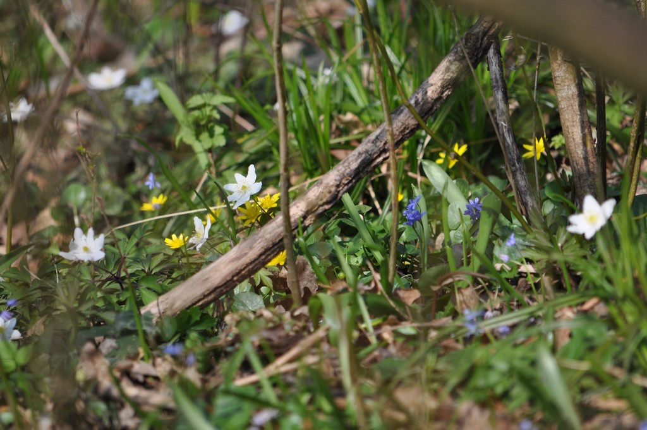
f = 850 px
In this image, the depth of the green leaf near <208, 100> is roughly 842 millimeters.
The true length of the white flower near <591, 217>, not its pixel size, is 34 millimeters.
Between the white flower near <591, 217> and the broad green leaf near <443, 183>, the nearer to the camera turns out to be the white flower.
